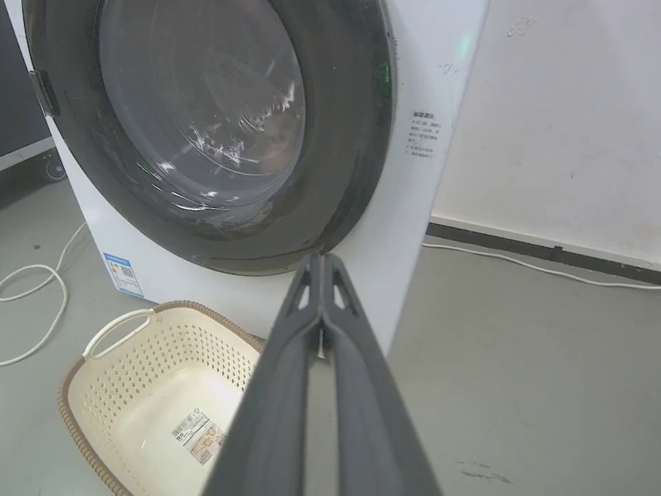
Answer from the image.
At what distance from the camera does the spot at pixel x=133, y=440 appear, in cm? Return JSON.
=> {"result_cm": 52.2}
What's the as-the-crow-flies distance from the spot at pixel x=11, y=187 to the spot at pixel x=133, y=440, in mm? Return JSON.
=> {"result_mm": 1189}
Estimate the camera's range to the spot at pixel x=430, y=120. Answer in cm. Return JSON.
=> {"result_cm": 34.4}
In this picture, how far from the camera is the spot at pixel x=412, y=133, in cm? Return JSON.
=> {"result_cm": 35.7}
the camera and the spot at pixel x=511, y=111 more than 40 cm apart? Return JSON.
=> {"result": true}
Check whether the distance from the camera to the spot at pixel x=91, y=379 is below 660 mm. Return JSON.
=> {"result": true}
